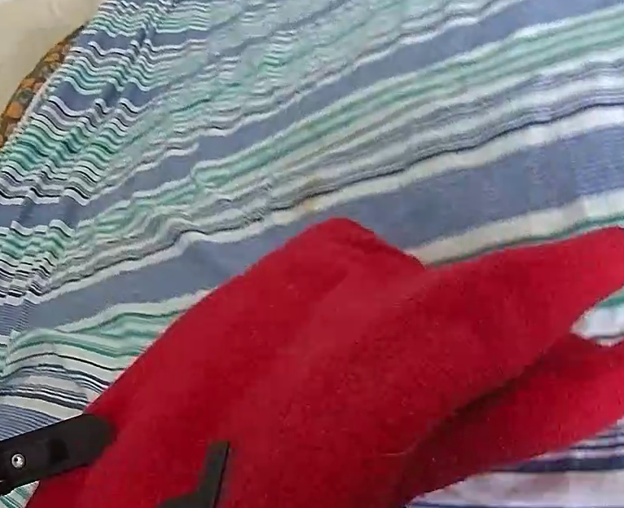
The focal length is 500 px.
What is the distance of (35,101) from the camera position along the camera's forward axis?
1.039 metres

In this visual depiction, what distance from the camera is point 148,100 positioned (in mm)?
968

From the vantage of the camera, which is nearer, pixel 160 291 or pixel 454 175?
pixel 454 175

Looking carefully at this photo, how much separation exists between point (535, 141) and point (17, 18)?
149.2 centimetres

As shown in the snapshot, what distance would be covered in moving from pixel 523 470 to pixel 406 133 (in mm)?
258

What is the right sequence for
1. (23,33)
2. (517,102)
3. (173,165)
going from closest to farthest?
1. (517,102)
2. (173,165)
3. (23,33)

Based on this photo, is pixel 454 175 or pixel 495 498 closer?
pixel 495 498

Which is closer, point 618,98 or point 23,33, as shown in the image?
point 618,98

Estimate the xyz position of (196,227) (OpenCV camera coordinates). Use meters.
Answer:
(-0.111, -0.027, 0.481)

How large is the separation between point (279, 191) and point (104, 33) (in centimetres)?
97.1

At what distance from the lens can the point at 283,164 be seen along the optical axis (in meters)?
0.457

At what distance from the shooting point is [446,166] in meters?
0.315

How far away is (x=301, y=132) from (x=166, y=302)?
204 millimetres

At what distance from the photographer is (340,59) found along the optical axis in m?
0.535

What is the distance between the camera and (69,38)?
1197mm

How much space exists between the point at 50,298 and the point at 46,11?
43.13 inches

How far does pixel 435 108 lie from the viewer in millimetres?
361

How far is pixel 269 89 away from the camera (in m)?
0.609

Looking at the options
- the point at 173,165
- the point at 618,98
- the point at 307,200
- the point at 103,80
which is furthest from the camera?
the point at 103,80

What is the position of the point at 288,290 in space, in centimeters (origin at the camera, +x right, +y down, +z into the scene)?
(-0.8, 1.3, 17.8)

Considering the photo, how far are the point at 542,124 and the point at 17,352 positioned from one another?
63.3cm

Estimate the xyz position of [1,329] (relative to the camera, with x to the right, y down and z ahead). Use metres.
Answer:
(-0.496, 0.106, 0.687)

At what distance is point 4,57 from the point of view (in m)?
1.120
